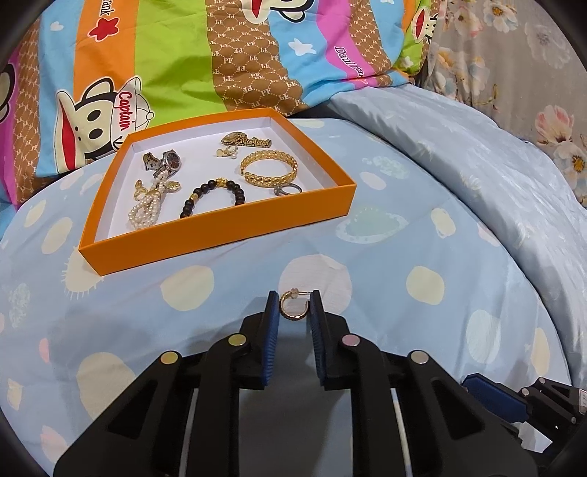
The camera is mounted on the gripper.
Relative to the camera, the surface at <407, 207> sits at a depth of 0.20 metres.
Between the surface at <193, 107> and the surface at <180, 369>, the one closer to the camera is the surface at <180, 369>.
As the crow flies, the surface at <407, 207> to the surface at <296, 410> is 0.20 metres.
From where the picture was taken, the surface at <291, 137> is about 0.25 metres away.
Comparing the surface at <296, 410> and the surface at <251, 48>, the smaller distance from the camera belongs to the surface at <296, 410>.
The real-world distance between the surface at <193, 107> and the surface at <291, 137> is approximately 0.23 metres.
